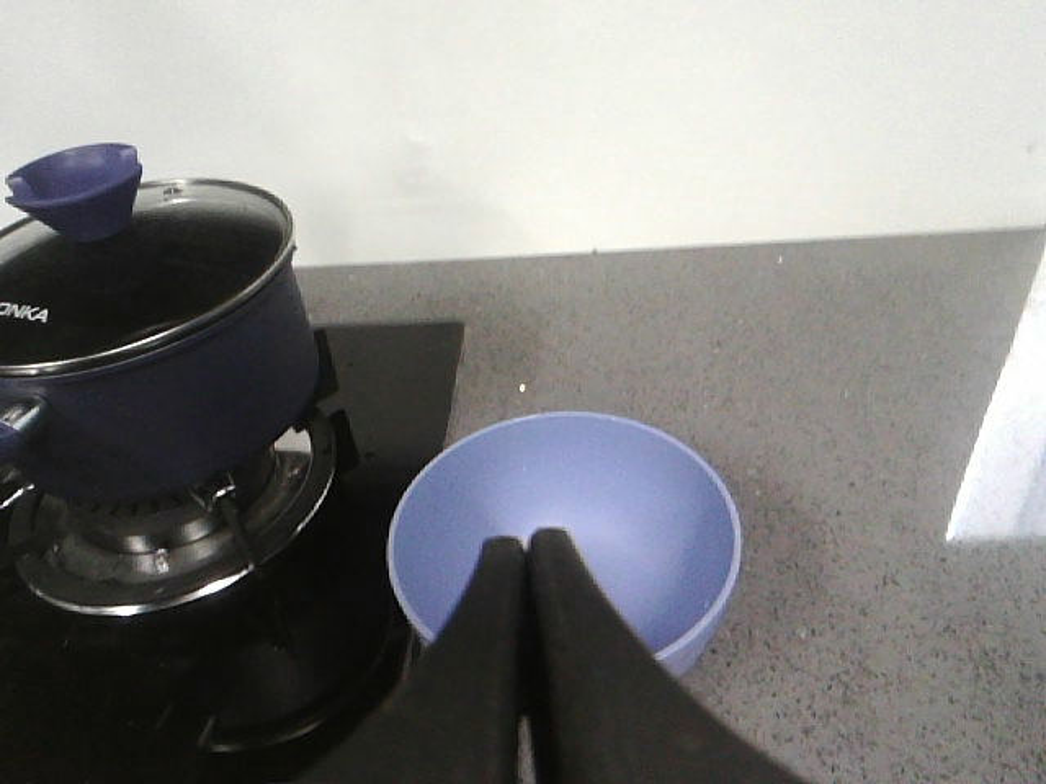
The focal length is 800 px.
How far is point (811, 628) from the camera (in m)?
0.38
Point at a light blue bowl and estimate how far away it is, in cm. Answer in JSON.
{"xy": [648, 513], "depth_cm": 40.0}
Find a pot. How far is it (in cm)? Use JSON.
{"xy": [157, 350], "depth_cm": 34.1}
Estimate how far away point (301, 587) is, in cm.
41.9
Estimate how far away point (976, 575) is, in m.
0.40
